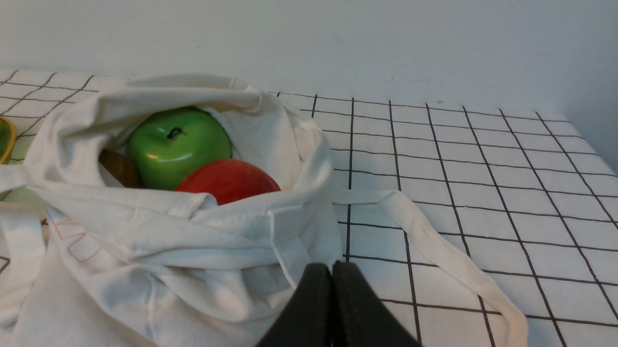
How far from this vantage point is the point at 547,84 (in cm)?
54.5

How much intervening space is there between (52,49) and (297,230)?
46.6 cm

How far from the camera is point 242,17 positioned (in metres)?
0.524

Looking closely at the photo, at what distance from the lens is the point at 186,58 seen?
563 millimetres

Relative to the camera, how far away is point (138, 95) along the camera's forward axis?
1.061 feet

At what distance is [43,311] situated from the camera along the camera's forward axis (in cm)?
26.5

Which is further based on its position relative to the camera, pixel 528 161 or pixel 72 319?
pixel 528 161

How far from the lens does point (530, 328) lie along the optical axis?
0.986ft

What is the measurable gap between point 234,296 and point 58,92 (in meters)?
0.437

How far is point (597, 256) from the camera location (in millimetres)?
362

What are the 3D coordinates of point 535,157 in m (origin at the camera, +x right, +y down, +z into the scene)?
(0.249, -0.018, 0.484)

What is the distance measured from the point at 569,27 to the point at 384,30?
20.5 centimetres

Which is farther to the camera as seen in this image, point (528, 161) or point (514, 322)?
point (528, 161)

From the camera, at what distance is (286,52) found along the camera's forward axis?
548 millimetres

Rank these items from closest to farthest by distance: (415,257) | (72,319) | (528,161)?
(72,319)
(415,257)
(528,161)

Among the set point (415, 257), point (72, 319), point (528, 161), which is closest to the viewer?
point (72, 319)

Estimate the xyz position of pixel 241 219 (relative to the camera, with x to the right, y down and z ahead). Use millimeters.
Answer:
(-39, 27, 256)

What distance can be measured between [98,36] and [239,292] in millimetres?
437

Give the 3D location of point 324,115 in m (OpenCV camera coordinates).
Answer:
(0.019, -0.071, 0.539)

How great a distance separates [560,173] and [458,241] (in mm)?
173

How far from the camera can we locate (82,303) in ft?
0.883

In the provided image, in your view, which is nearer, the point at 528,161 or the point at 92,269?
the point at 92,269

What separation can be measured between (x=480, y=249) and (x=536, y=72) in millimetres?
287
